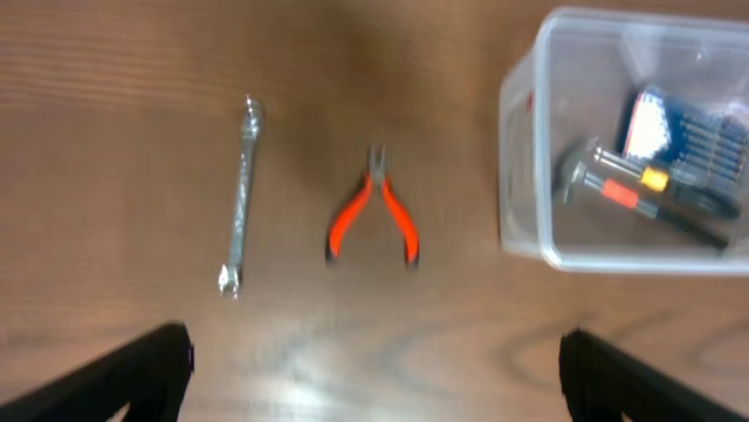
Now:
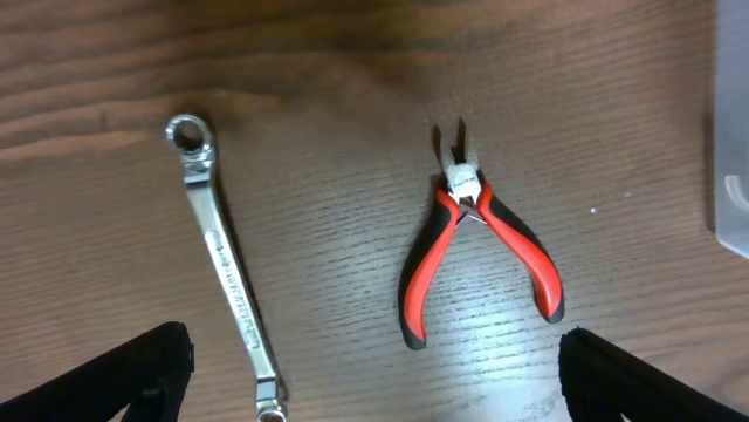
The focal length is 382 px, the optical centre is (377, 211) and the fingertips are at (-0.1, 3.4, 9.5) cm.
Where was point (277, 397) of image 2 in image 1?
[236, 276]
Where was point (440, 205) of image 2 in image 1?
[363, 180]
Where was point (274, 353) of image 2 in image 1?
[244, 250]
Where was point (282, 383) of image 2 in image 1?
[241, 271]
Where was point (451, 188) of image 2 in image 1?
[370, 170]
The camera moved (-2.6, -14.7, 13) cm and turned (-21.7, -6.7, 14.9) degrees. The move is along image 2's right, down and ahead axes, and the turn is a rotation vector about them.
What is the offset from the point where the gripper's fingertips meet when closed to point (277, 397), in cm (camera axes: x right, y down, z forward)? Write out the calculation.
Same point in image 1: (236, 276)
Lens distortion: small
With the camera's turn undone = (236, 276) rotated by (21.7, 6.7, -14.9) degrees = (288, 159)
Shift in y = 159 - 397 = -238 px
Pixels from centre = 159 - 211 = -52 px
Depth = (focal length · move down - pixels from centre · move ahead) / shift = (382 · (-14.7) - (-52) · 13) / (-238) = (-5615.4 - (-676)) / (-238) = -4939.4 / (-238) = 20.8 cm
Right of the camera = (x - centre x) · depth / focal length = (277 - 377) · 20.8 / 382 = -5.4 cm
Down from the camera = (y - centre y) · depth / focal length = (397 - 211) · 20.8 / 382 = 10.1 cm
Offset = (right, down, depth) - fingertips = (-5.4, 10.1, 20.8) - (-0.1, 3.4, 9.5) = (-5.3, 6.7, 11.3) cm
Is that point where the fingertips would close? no
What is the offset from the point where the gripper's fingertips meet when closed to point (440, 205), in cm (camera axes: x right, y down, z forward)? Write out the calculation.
Same point in image 1: (363, 180)
Lens distortion: small
With the camera's turn undone = (363, 180) rotated by (21.7, 6.7, -14.9) degrees = (380, 23)
Shift in y = 23 - 205 = -182 px
Pixels from centre = 23 - 211 = -188 px
Depth = (focal length · move down - pixels from centre · move ahead) / shift = (382 · (-14.7) - (-188) · 13) / (-182) = (-5615.4 - (-2444)) / (-182) = -3171.4 / (-182) = 17.4 cm
Right of the camera = (x - centre x) · depth / focal length = (440 - 377) · 17.4 / 382 = 2.9 cm
Down from the camera = (y - centre y) · depth / focal length = (205 - 211) · 17.4 / 382 = -0.3 cm
Offset = (right, down, depth) - fingertips = (2.9, -0.3, 17.4) - (-0.1, 3.4, 9.5) = (3.0, -3.7, 7.9) cm
Is that point where the fingertips would close? no
